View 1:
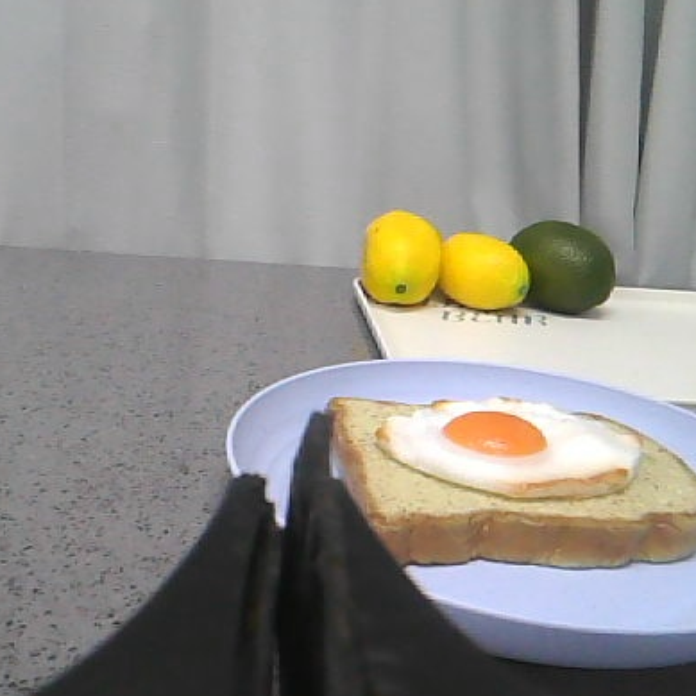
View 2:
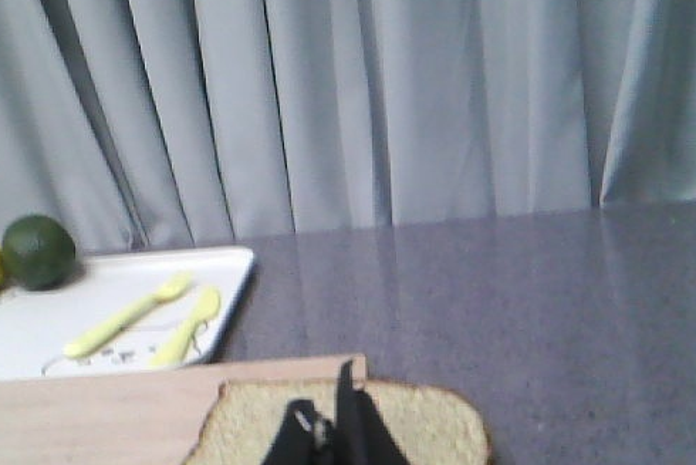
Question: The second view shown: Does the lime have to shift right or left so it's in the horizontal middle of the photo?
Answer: right

